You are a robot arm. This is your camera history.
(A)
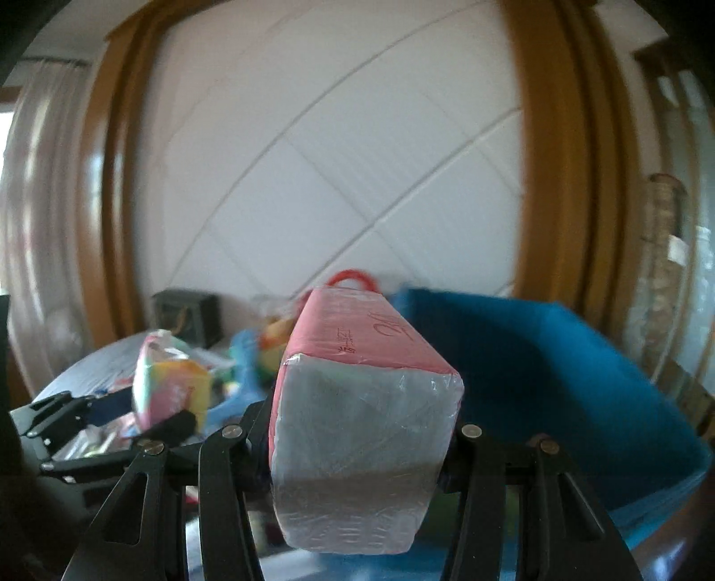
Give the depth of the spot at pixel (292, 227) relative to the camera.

The distance between the camera and the spot at pixel (292, 227) comes out to 81.5cm.

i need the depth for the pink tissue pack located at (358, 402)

The camera is separated from the pink tissue pack located at (358, 402) by 6.8cm.

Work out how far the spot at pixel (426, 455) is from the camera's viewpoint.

The camera depth at the spot at pixel (426, 455) is 7.3cm.

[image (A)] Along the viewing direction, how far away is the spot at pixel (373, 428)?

The range from the camera to the spot at pixel (373, 428) is 7.0cm.

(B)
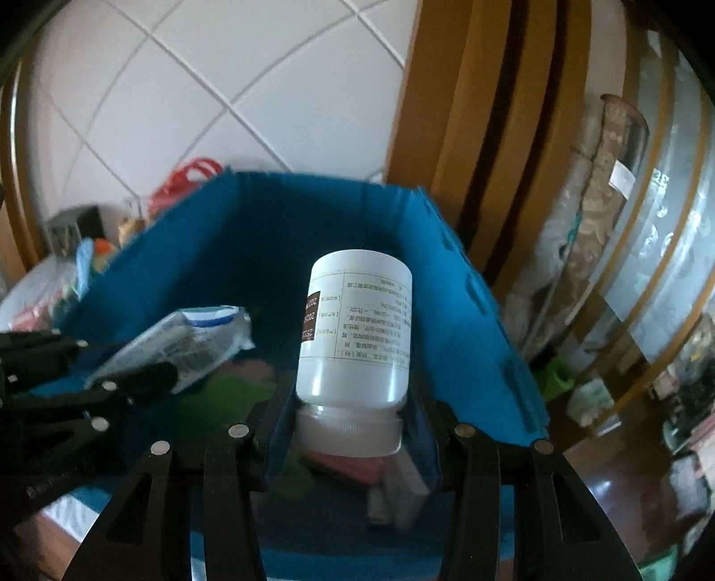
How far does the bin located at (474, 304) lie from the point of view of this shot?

Seen from the camera, the bin located at (474, 304) lies at a depth of 24.9cm.

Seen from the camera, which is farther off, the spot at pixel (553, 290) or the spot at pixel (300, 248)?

Comparing the spot at pixel (553, 290) with the spot at pixel (300, 248), the object at greater depth is the spot at pixel (553, 290).

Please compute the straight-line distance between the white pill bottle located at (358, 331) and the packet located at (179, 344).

The packet located at (179, 344) lies at a distance from the white pill bottle located at (358, 331) of about 10.0cm.

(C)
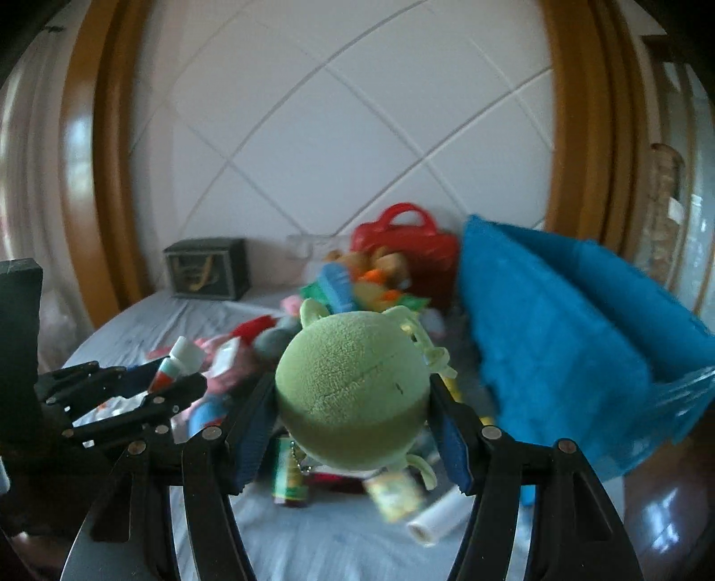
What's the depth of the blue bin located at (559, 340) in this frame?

The depth of the blue bin located at (559, 340) is 23.0cm.

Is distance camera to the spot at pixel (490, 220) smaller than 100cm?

yes

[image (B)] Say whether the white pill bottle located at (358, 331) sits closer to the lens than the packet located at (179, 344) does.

yes

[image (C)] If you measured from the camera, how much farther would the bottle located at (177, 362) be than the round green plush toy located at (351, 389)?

The extra depth of the bottle located at (177, 362) over the round green plush toy located at (351, 389) is 7.7cm.

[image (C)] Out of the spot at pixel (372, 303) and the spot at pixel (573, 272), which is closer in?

Of the spot at pixel (372, 303) and the spot at pixel (573, 272), nearest the camera position is the spot at pixel (372, 303).

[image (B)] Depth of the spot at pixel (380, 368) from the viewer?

Measured from the camera, the spot at pixel (380, 368) is 9.1cm away.

